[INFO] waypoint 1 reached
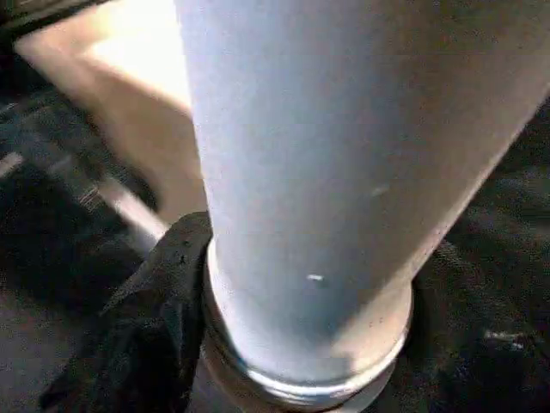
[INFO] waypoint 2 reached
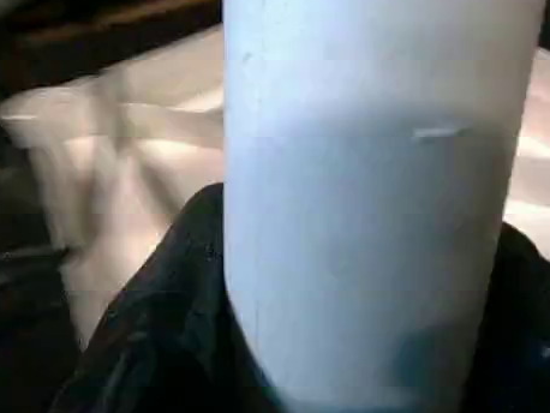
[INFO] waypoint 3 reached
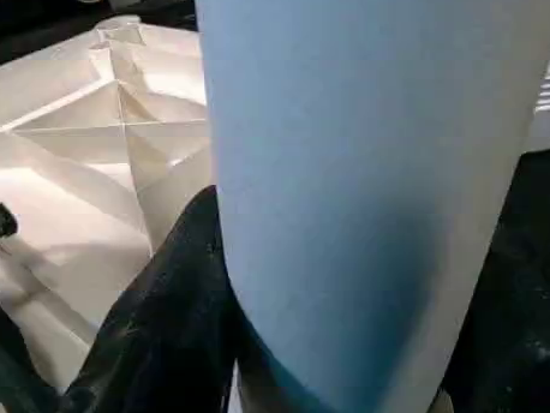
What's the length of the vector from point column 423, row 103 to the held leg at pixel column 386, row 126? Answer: 0.4 cm
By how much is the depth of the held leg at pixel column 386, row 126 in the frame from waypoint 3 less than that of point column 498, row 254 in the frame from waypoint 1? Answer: 14.2 cm
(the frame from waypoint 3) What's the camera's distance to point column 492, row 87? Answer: 4.8 cm
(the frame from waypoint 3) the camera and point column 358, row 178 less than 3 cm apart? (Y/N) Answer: N
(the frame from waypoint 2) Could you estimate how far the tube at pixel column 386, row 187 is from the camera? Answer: 5.9 cm
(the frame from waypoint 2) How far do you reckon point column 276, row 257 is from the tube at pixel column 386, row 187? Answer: 1.8 cm
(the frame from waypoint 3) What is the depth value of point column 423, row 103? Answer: 4.7 cm
